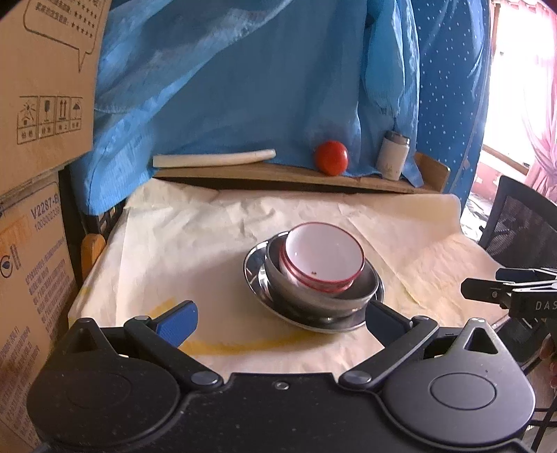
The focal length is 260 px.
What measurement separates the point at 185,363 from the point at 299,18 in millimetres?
525

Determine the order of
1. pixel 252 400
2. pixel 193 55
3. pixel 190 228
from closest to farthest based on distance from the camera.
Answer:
pixel 252 400 < pixel 193 55 < pixel 190 228

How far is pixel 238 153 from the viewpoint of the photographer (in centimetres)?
44.3

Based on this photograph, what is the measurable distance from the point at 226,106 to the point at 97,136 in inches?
10.20

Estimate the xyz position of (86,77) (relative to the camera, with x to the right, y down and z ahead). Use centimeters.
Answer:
(-16.3, -13.5, 13.7)

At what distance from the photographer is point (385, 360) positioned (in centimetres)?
6.8

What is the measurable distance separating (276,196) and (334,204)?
0.421 ft

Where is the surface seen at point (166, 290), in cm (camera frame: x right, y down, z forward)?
(-12.3, 5.4, 25.4)

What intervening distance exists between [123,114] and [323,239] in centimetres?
25.8

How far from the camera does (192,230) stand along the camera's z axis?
0.371 metres

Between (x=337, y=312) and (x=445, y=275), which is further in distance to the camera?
(x=445, y=275)

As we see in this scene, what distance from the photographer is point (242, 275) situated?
30.9 centimetres

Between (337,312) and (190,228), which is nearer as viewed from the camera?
(337,312)

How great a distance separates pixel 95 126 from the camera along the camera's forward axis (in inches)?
7.47

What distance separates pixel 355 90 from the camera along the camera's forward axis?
43.1 centimetres

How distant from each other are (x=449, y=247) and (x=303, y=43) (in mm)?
511

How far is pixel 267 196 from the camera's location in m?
0.485

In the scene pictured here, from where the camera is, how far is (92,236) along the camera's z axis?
0.788 feet

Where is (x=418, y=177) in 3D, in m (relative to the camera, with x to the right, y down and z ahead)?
(0.351, -0.161, 0.593)

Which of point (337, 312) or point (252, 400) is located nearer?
point (252, 400)

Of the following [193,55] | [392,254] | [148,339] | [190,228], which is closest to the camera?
[148,339]

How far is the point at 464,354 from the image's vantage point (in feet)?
0.202

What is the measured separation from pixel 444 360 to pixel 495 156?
3058 millimetres
